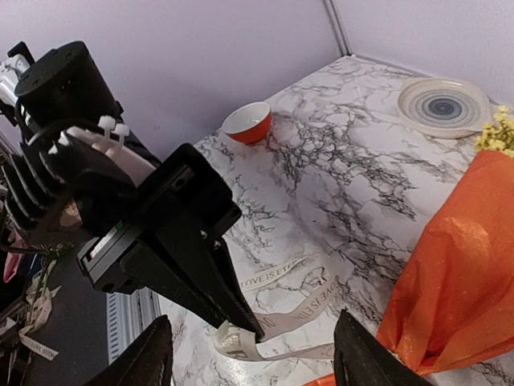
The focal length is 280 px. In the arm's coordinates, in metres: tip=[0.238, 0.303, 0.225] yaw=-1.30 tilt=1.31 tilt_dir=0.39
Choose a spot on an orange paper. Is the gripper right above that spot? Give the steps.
Orange paper: at (448, 318)
Going straight down, the gripper lands at: (336, 385)
Offset right in the picture ~ 0.126 m
Offset up in the picture ~ 0.032 m
Picture right, in the arm's axes = (cos(yaw), sin(yaw)) = (cos(-1.30), sin(-1.30)) = (0.267, -0.964)
Picture up, in the arm's axes = (-sin(yaw), cos(yaw)) = (0.964, 0.267)
Move = offset right * picture right + offset up * picture up = 0.126 * (0.267, -0.964) + 0.032 * (0.964, 0.267) = (0.064, -0.113) m
New position = tip + move = (0.238, 0.303) + (0.064, -0.113) = (0.302, 0.190) m
Distance to move = sqrt(0.064**2 + (-0.113)**2) = 0.130 m
Lined up (within 0.02 m)? 0.130 >= 0.02, so no
